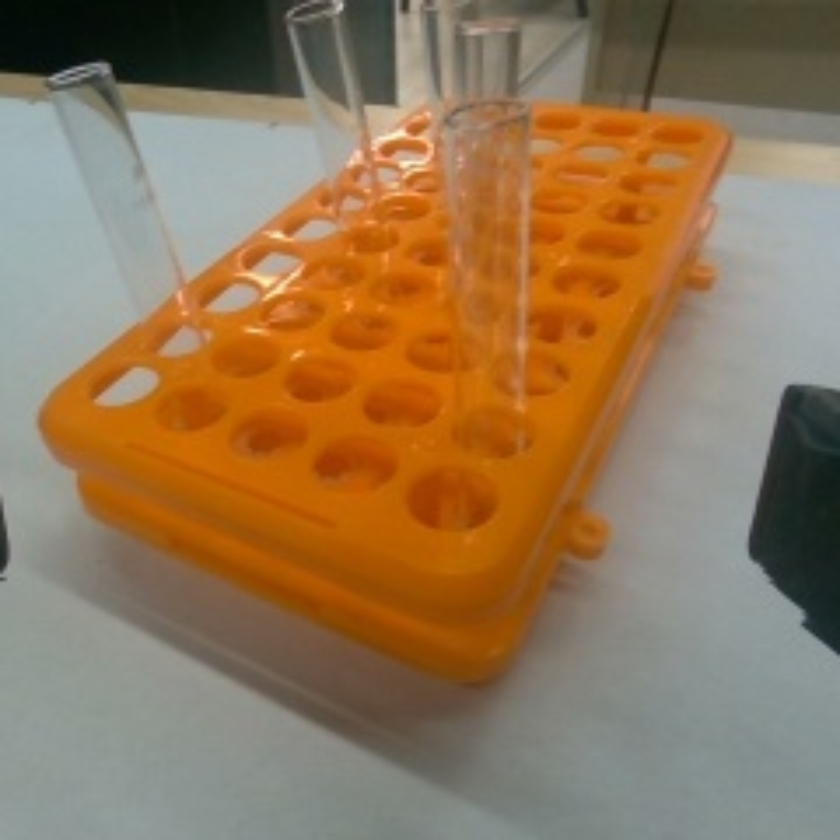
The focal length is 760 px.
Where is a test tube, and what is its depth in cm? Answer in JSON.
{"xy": [89, 99], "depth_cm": 16.6}
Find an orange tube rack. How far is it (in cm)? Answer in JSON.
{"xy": [246, 428], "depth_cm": 17.8}
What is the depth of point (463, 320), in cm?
14.9
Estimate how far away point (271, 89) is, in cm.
158.4
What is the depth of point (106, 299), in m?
0.322
